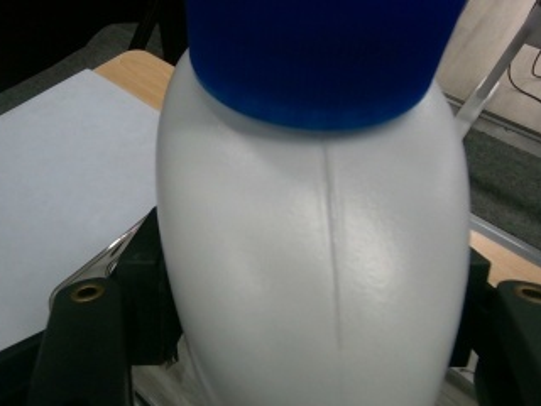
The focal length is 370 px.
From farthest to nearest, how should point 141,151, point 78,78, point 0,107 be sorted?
point 0,107, point 78,78, point 141,151

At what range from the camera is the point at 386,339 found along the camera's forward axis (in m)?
0.061

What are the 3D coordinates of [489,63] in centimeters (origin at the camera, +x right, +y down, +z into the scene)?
(96.3, -61.6, 166.1)

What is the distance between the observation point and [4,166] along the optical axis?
1.108 ft

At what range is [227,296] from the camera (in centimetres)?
6.3

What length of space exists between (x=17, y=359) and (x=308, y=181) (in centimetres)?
6.2

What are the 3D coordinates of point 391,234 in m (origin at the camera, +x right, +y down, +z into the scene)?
(0.021, 0.006, 0.067)

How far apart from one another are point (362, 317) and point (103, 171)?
0.337 m

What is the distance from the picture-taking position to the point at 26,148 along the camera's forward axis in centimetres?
35.3

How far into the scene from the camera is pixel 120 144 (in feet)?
1.207

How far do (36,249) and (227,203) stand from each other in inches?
11.61

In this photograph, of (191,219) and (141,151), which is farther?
(141,151)

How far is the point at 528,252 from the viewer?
1.094m

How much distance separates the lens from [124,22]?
152.2 cm

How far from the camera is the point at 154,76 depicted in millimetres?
449

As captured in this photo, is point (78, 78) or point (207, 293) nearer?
point (207, 293)

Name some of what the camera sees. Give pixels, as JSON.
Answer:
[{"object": "blue cap", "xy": [320, 61]}]
